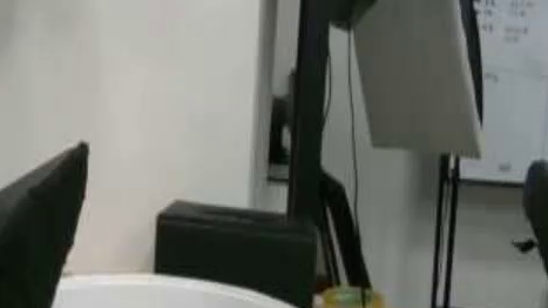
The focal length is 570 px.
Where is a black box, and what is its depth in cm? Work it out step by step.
Pixel: (258, 250)
Endpoints: (156, 227), (313, 268)
Apparent size = √((313 − 156)² + (268 − 227)²) = 162 px
Actual size ≈ 19.5 cm
Distance from the camera = focal length × actual size / apparent size = 570 × 19.5 / 162 = 68.6 cm
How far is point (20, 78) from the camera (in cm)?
83.7
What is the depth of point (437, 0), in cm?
173.1
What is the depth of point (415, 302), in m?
3.01
